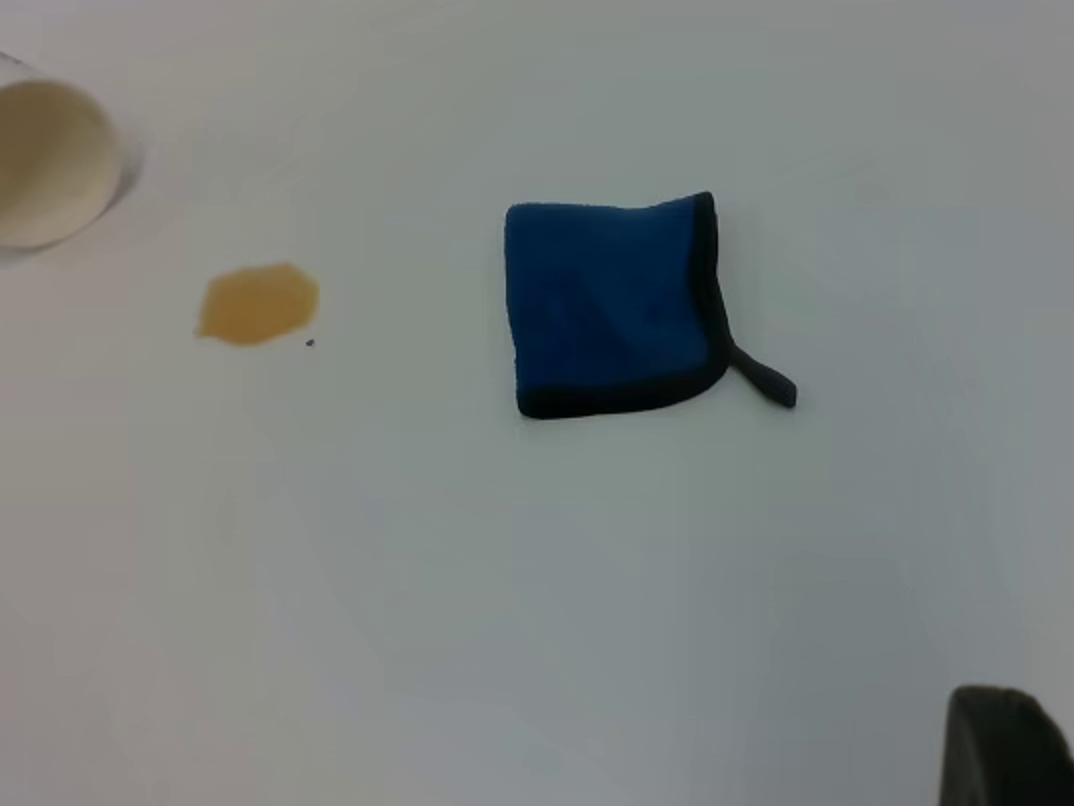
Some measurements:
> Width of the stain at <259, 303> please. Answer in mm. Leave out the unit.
57
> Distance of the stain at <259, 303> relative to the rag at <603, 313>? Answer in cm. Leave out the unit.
17.5
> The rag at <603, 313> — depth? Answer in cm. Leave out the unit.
58.2
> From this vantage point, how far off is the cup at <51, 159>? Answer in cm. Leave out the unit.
63.4
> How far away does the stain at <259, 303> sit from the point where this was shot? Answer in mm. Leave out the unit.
610
